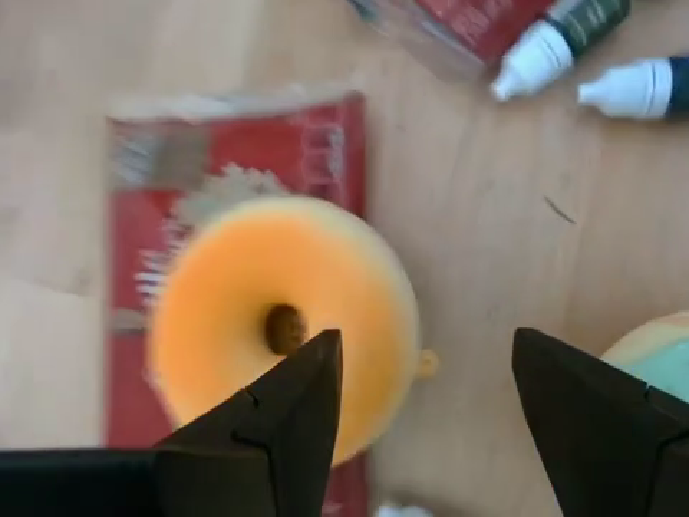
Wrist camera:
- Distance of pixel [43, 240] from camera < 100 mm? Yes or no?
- No.
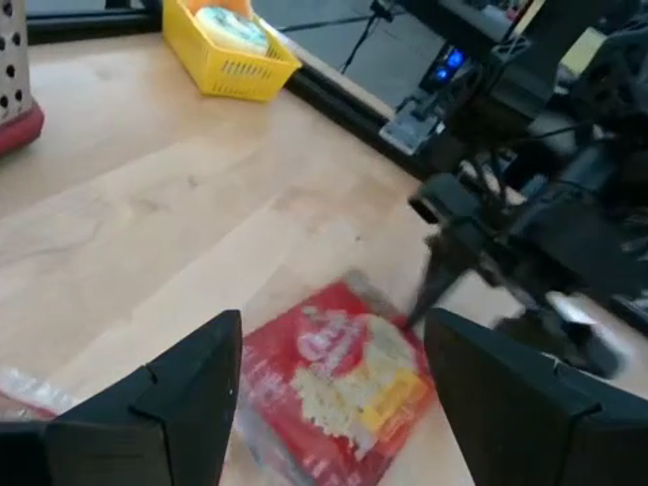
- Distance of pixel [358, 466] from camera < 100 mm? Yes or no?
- No.
